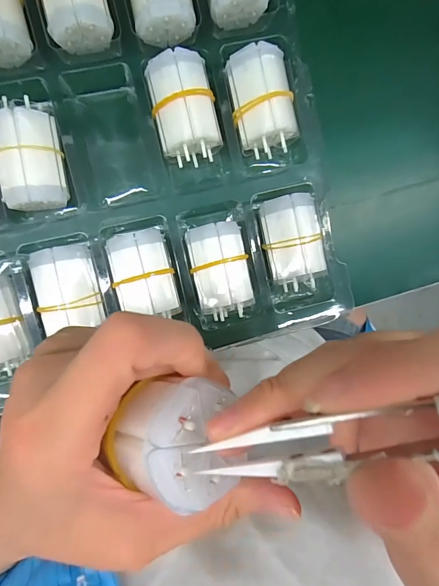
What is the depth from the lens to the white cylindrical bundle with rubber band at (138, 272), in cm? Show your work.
Edges: (148, 228), (165, 317)
Physical size across the line of sight: about 6.3 cm
Apparent size = sqrt((165 - 148)^2 + (317 - 228)^2) = 91 px
Focal length: about 350 px
Depth = focal length * physical size / apparent size = 350 * 6.3 / 91 = 24.2 cm
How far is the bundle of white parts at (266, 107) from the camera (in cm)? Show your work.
Edges: (252, 42), (271, 159)
Physical size across the line of sight: about 8.1 cm
Apparent size = sqrt((271 - 252)^2 + (159 - 42)^2) = 119 px
Depth = focal length * physical size / apparent size = 350 * 8.1 / 119 = 23.8 cm
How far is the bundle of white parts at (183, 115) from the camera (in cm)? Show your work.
Edges: (165, 50), (197, 168)
Physical size across the line of sight: about 8.2 cm
Apparent size = sqrt((197 - 165)^2 + (168 - 50)^2) = 122 px
Depth = focal length * physical size / apparent size = 350 * 8.2 / 122 = 23.5 cm
